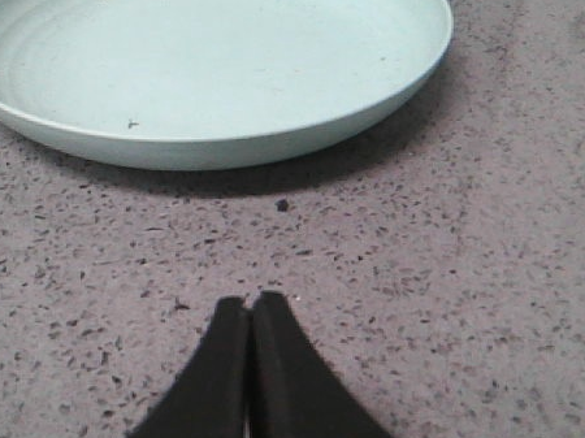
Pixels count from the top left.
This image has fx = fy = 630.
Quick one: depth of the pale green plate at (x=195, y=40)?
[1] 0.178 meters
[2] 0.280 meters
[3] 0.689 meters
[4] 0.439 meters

[2] 0.280 meters

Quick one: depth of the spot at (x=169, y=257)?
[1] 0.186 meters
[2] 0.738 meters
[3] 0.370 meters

[1] 0.186 meters

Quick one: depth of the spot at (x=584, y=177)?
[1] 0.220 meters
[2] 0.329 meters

[1] 0.220 meters

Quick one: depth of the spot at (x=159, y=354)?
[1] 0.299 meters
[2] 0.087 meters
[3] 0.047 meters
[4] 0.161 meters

[4] 0.161 meters

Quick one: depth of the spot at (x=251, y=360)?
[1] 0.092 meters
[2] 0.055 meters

[1] 0.092 meters

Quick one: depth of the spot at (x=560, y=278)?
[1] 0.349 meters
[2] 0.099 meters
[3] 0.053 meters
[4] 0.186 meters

[4] 0.186 meters

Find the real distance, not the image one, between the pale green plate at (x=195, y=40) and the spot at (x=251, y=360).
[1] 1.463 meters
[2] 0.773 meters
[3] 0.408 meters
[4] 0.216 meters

[4] 0.216 meters

